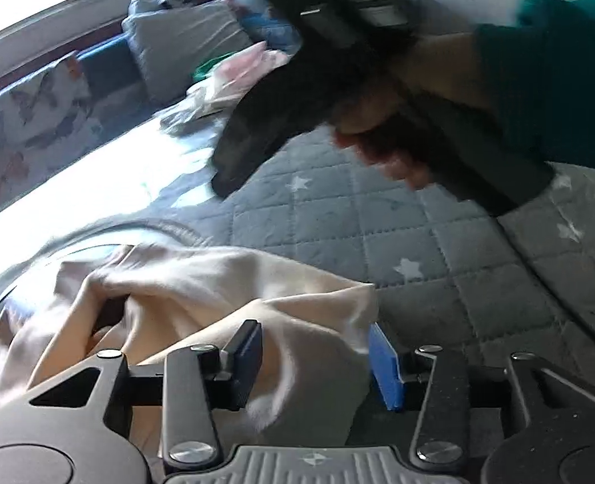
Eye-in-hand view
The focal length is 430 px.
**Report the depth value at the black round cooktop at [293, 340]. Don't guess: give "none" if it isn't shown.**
none

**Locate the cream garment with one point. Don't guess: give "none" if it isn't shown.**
[223, 300]

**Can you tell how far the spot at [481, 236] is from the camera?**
28 cm

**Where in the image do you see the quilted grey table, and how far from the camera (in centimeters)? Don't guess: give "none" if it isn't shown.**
[457, 260], 27 cm

